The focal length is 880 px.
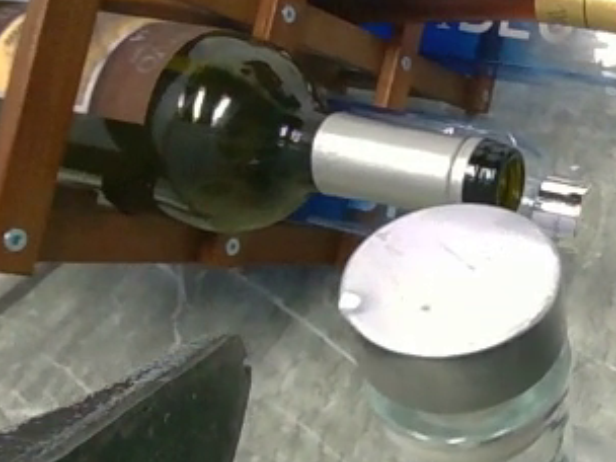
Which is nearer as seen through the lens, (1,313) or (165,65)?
(165,65)

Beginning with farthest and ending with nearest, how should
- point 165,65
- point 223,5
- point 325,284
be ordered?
point 325,284, point 223,5, point 165,65

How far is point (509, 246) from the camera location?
128mm

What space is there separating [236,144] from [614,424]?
0.659ft

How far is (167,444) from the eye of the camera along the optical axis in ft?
0.405

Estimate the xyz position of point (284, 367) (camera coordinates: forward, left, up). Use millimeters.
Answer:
(451, 10, -68)

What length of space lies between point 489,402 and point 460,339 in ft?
0.036

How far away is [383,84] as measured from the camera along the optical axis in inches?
18.51

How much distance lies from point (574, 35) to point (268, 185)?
235mm

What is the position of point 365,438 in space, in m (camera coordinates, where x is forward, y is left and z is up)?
(0.404, -0.027, -0.095)

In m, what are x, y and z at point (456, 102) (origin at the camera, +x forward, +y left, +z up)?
(0.560, -0.096, 0.083)

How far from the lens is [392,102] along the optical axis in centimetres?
46.8

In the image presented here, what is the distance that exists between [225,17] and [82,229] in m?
0.111

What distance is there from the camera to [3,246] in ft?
1.023

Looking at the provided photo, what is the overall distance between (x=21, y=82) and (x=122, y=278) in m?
0.243

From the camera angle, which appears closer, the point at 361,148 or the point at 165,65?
the point at 361,148

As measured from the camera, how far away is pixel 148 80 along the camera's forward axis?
32.2 centimetres

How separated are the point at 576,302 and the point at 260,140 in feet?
0.651

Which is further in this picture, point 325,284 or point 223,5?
point 325,284

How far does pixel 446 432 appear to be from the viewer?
0.124 meters

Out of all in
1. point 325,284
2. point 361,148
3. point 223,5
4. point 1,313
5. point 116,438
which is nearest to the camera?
point 116,438

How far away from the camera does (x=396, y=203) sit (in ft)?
0.969

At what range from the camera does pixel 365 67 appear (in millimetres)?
465
